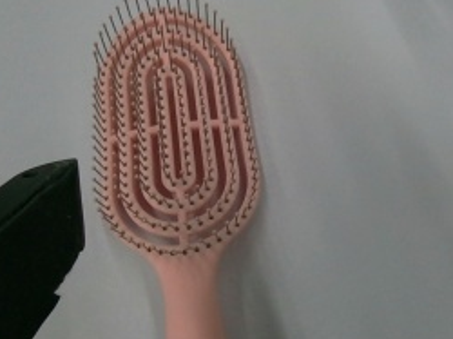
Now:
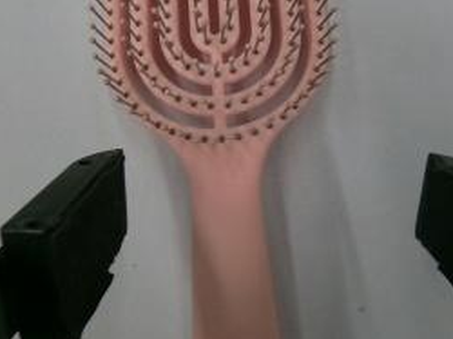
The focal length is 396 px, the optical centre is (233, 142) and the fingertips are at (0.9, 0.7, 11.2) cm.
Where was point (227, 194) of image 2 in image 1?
[189, 294]
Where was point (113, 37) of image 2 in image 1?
[107, 185]
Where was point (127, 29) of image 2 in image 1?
[117, 180]
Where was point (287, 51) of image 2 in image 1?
[229, 186]
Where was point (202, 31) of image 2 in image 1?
[169, 177]
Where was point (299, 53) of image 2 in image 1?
[239, 187]
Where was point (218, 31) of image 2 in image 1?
[180, 177]
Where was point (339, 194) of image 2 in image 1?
[283, 291]
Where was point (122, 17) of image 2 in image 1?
[114, 172]
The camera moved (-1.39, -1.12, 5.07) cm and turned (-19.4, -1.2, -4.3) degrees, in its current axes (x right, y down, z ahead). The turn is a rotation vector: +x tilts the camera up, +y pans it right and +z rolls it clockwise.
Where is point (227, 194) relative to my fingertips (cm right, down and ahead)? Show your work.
Match in image 1: (189, 294)
Lens distortion: small
Corrected for the turn = (189, 294) rotated by (19.4, 1.2, 4.3) degrees = (194, 150)
Parallax in y = 150 − 194 = -44 px
Pixels from centre = 150 − 142 = 8 px
Depth = (focal length × move down − pixels from centre × move ahead) ÷ parallax = (396 × (-1.12) − 8 × 5.07) ÷ (-44) = (-443.52 − 40.56) ÷ (-44) = -484.08 ÷ (-44) = 11.0 cm
Right of the camera = (x − centre x) × depth ÷ focal length = (227 − 233) × 11.0 ÷ 396 = -0.2 cm
Down from the camera = (y − centre y) × depth ÷ focal length = (194 − 142) × 11.0 ÷ 396 = 1.4 cm
From the fingertips = (right, down, depth) − fingertips = (-0.2, 1.4, 11.0) − (0.9, 0.7, 11.2) = (-1.1, 0.7, -0.2) cm
Between the fingers? yes
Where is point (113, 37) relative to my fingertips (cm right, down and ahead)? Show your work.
Match in image 1: (107, 185)
Lens distortion: small
Corrected for the turn = (107, 185) rotated by (19.4, 1.2, 4.3) degrees = (115, 40)
Parallax in y = 40 − 37 = 3 px, too small to triangulate
Depth ≈ 12.4 cm
Right of the camera = (x − centre x) × depth ÷ focal length = (113 − 233) × 12.4 ÷ 396 = -3.8 cm
Down from the camera = (y − centre y) × depth ÷ focal length = (37 − 142) × 12.4 ÷ 396 = -3.3 cm
From the fingertips = (right, down, depth) − fingertips = (-3.8, -3.3, 12.4) − (0.9, 0.7, 11.2) = (-4.7, -4.0, 1.2) cm
Between the fingers? no
